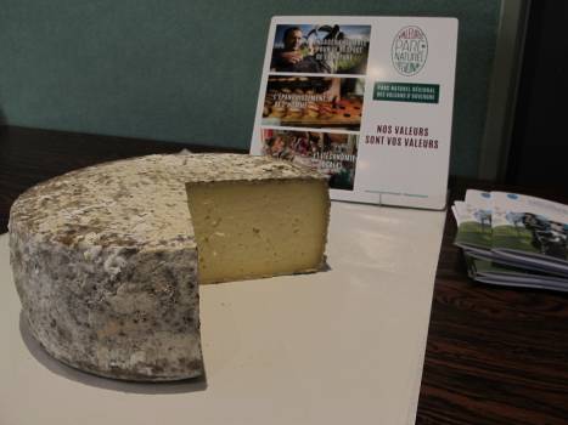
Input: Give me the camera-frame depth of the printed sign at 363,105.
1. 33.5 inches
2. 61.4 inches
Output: 1
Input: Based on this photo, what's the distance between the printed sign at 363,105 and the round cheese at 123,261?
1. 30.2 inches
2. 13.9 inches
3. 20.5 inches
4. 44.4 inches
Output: 2
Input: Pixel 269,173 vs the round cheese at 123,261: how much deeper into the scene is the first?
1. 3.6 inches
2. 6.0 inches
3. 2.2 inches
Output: 2
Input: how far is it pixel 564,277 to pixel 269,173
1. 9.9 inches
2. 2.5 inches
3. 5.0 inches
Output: 1
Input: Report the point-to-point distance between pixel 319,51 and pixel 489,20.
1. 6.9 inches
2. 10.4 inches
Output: 1
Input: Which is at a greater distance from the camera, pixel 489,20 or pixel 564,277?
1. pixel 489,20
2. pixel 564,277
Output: 1
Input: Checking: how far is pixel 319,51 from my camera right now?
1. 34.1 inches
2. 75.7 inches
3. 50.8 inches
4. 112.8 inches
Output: 1
